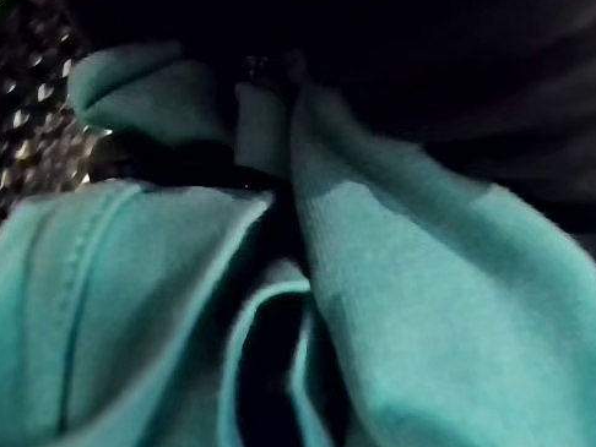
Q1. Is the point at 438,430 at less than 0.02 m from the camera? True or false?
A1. False

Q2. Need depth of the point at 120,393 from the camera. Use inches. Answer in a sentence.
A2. In camera coordinates, the point at 120,393 has a depth of 2.0 in.

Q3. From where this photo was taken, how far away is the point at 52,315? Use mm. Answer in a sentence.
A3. The range from the camera to the point at 52,315 is 57 mm.

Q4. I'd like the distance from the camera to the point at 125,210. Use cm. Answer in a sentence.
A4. From the viewpoint of this photo, the point at 125,210 is 6.2 cm away.

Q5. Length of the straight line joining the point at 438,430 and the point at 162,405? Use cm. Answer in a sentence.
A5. The distance of the point at 438,430 from the point at 162,405 is about 3.7 cm.

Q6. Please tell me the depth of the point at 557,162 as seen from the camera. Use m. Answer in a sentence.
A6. The camera sees the point at 557,162 at a depth of 0.055 m.

